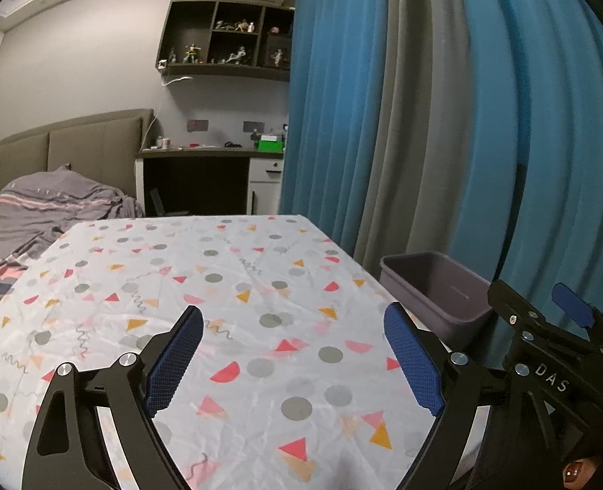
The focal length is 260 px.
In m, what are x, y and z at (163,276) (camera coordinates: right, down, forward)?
(-0.236, 0.054, 0.385)

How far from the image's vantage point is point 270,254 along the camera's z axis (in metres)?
0.518

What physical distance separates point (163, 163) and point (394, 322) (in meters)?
1.758

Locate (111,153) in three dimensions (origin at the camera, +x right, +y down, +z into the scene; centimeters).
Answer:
(-128.6, -61.9, 127.2)

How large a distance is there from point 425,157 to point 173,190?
62.50 inches

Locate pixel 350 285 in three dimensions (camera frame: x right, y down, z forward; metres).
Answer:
(0.086, 0.071, 0.437)

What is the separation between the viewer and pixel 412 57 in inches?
17.72

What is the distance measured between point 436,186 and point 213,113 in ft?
5.826

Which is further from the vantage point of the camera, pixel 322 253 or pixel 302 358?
pixel 322 253

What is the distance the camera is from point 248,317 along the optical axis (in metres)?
0.327

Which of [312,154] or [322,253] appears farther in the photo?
[312,154]

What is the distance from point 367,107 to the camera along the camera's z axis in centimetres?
61.9

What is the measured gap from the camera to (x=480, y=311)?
16.59 inches

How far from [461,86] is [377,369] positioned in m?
0.574

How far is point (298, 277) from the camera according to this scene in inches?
17.46

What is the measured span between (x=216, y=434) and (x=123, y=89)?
2.193 metres

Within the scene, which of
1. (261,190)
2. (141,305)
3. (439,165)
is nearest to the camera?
(141,305)

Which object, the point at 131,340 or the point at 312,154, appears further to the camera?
the point at 312,154

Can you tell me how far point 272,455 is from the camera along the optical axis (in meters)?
0.153

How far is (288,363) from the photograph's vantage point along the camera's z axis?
26.1 cm

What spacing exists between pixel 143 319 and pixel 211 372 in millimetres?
132

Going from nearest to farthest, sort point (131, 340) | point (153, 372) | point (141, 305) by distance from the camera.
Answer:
point (153, 372)
point (131, 340)
point (141, 305)

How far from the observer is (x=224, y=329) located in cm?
29.7
